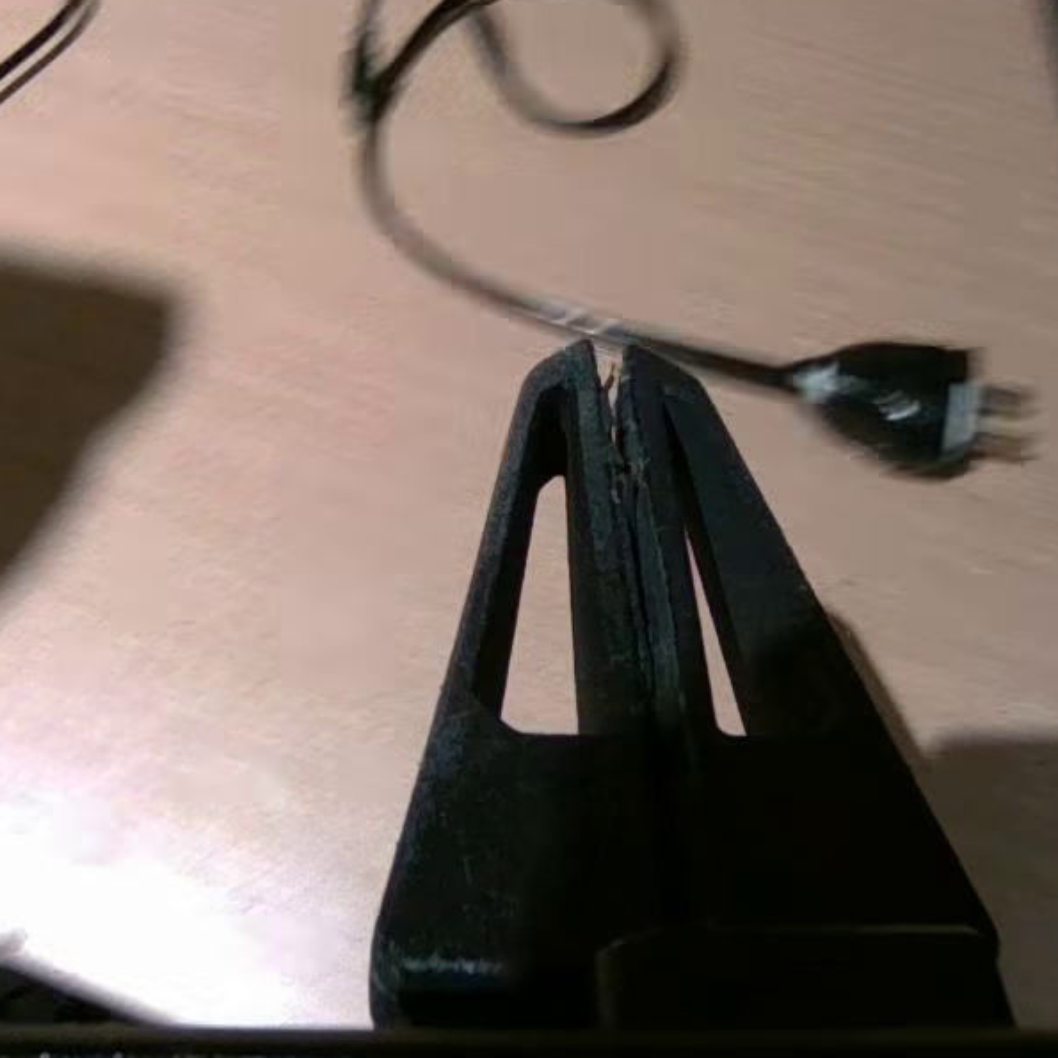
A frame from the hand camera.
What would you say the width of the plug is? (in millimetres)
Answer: 33 millimeters
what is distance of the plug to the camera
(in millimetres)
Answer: 298 millimeters
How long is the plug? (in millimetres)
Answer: 60 millimeters
